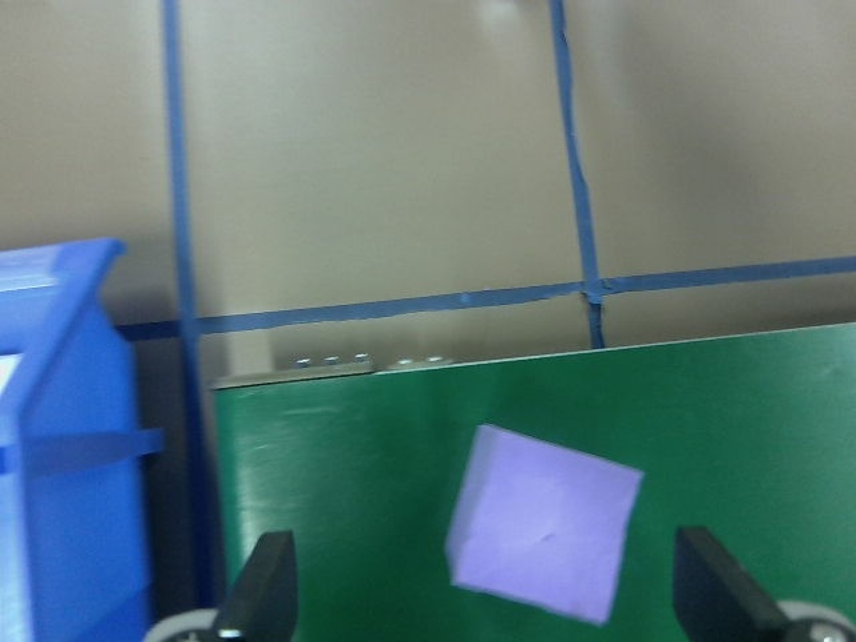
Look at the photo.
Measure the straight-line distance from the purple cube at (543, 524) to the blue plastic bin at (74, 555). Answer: 0.204 meters
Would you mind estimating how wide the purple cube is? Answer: 0.079 meters
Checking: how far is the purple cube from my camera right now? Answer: 0.288 meters
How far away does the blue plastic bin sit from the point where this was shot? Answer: 0.260 meters
